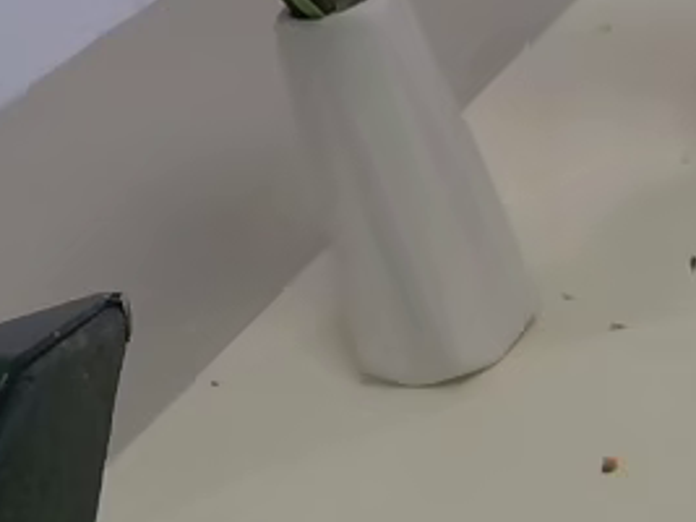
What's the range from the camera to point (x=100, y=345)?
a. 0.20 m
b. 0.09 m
b. 0.09 m
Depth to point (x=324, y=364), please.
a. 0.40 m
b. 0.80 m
a. 0.40 m
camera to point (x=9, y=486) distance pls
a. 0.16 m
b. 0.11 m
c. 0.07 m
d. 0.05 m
c. 0.07 m
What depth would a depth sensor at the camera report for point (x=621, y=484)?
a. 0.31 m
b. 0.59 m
a. 0.31 m
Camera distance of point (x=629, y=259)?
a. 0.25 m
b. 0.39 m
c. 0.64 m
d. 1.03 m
b. 0.39 m
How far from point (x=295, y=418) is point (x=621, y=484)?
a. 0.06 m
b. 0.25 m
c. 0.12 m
c. 0.12 m
